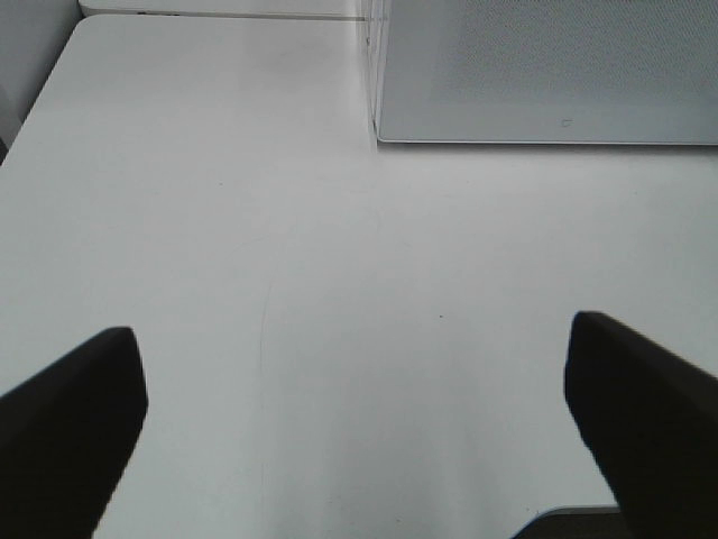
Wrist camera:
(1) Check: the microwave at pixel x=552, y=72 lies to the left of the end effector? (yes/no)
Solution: no
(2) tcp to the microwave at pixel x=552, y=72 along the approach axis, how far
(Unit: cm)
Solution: 39.5
